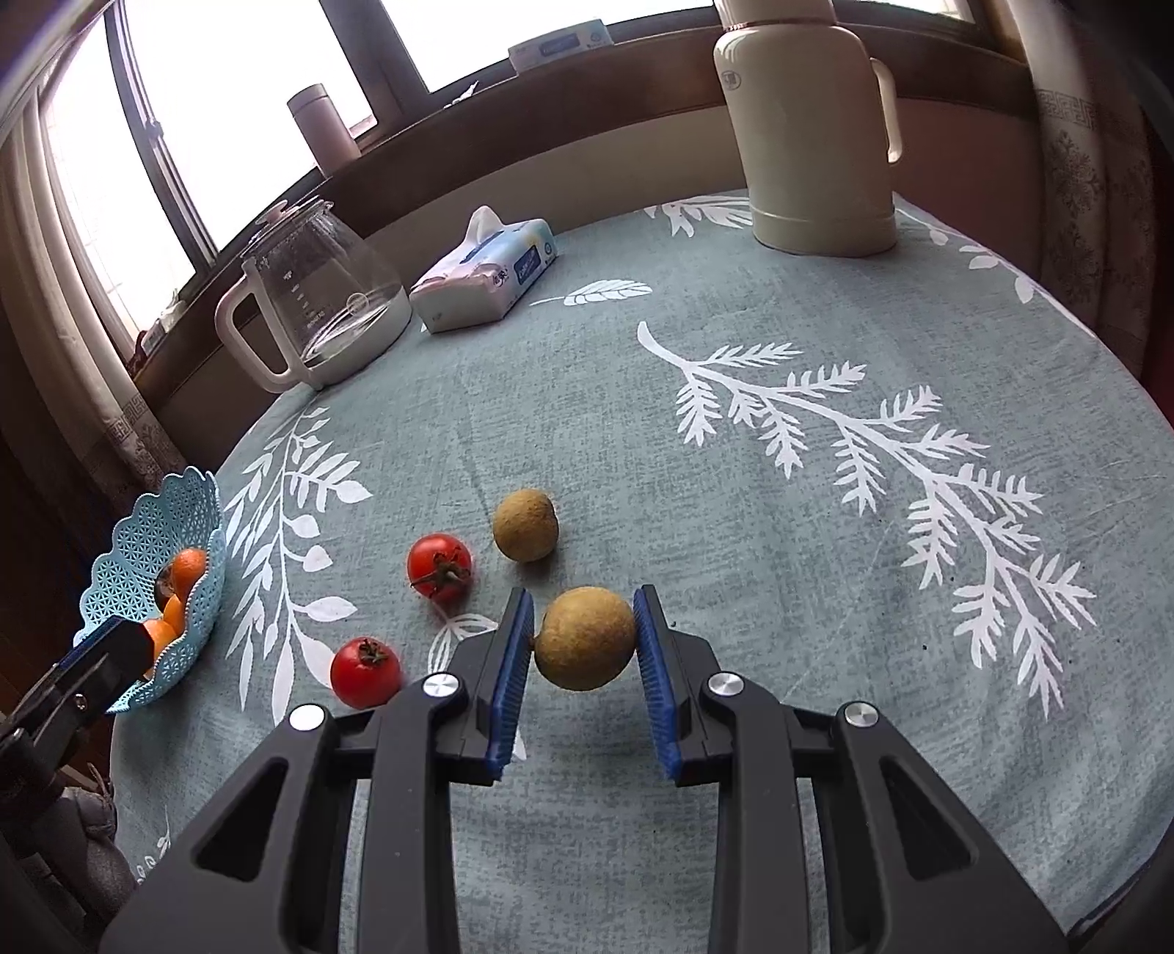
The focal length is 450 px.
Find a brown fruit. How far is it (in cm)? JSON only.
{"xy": [585, 637], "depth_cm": 10.3}
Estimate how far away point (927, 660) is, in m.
0.097
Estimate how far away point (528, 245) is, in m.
0.371
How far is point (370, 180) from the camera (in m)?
0.469
